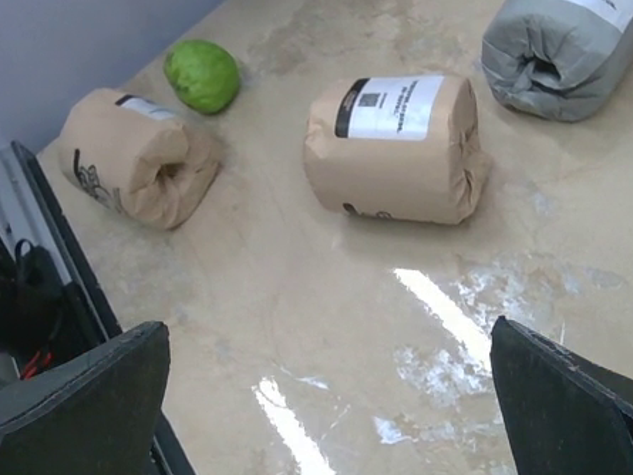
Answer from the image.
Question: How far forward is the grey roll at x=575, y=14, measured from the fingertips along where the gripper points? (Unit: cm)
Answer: 29.6

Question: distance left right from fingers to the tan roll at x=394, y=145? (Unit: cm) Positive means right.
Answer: 4.4

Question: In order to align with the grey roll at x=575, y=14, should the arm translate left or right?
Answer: right

